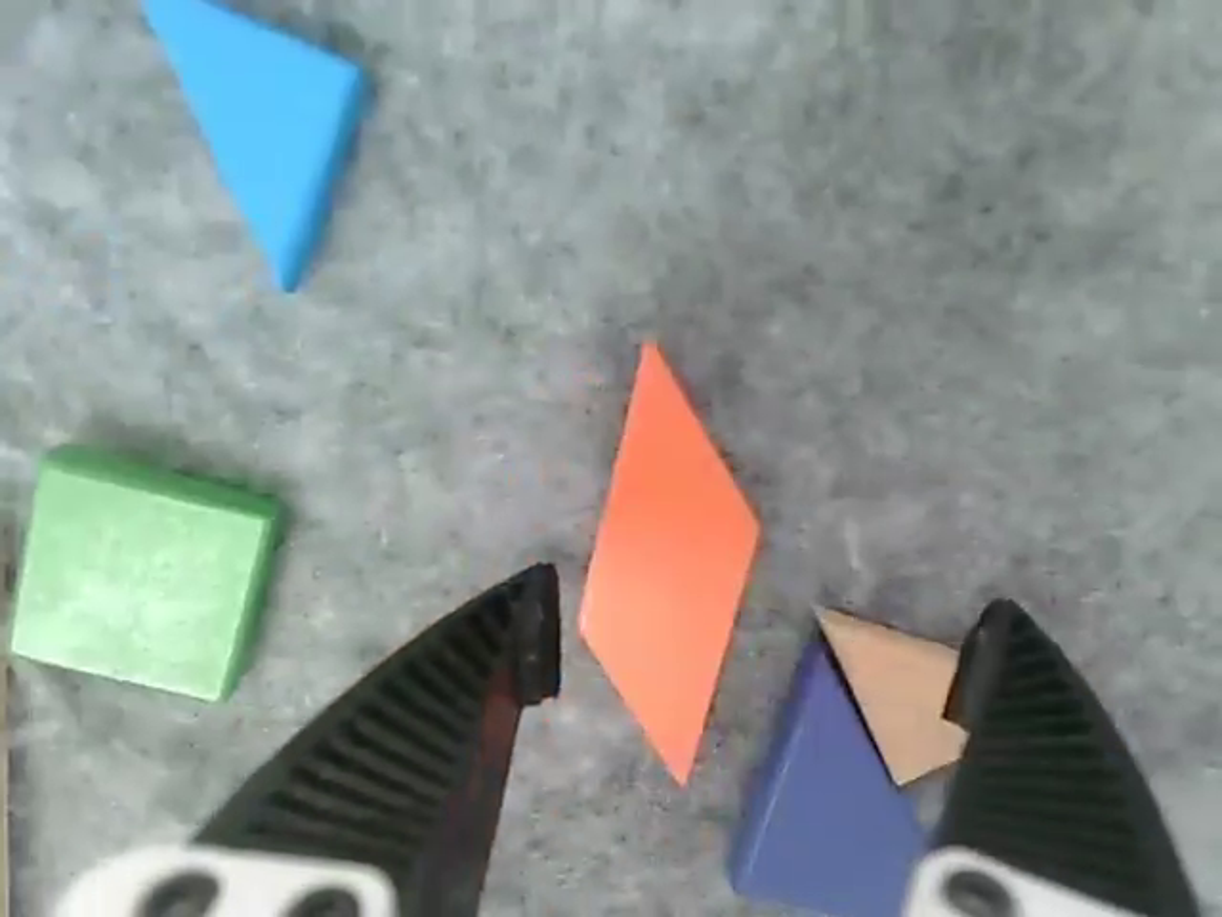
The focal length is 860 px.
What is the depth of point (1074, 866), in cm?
7.7
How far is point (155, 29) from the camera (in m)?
0.135
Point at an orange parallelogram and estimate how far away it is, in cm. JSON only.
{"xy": [669, 554], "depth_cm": 14.3}
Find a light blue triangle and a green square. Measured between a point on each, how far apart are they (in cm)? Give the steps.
Light blue triangle: at (258, 117), depth ≈ 12.9 cm
Green square: at (144, 570), depth ≈ 14.1 cm
Difference across the image ≈ 7.3 cm
Depth difference = 14.1 - 12.9 = 1.2 cm
Distance = √(difference across the image² + depth difference²) = √(7.3² + 1.2²) = 7.4 cm
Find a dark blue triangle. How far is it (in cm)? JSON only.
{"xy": [821, 810], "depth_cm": 15.5}
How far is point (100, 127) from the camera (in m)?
0.137
